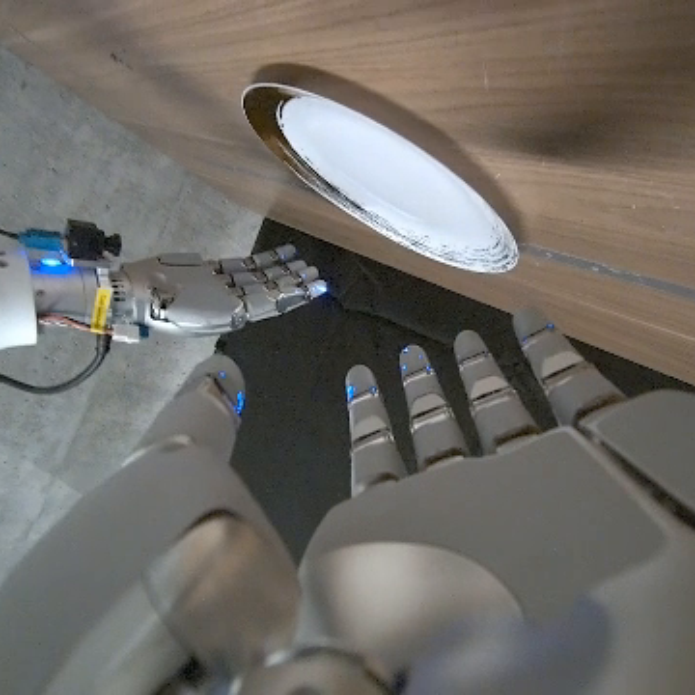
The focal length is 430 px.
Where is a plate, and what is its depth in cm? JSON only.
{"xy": [363, 166], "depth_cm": 38.7}
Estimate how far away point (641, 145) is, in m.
0.192
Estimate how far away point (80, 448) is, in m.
1.104
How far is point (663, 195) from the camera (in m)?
0.217
